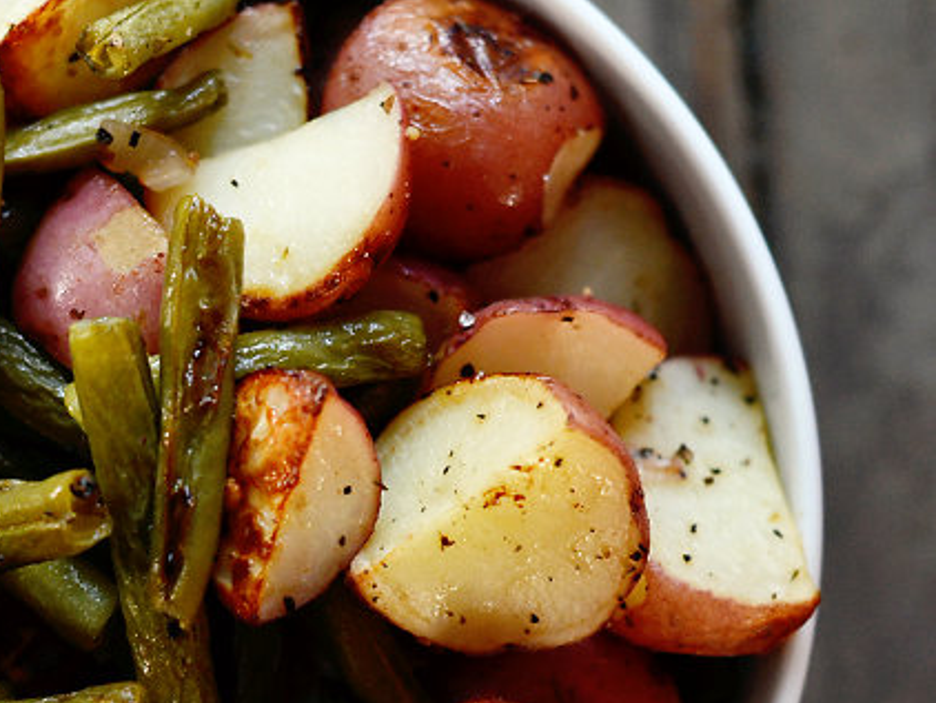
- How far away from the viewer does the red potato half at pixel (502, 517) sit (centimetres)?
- 35.2 centimeters.
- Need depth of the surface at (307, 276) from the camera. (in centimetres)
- 35.7 centimeters.
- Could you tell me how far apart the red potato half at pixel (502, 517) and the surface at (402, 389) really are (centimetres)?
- 2.8 centimeters.
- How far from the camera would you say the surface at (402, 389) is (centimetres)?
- 36.7 centimeters.
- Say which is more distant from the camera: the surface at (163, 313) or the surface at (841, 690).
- The surface at (841, 690).
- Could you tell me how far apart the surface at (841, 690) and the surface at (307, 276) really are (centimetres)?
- 16.6 centimeters.
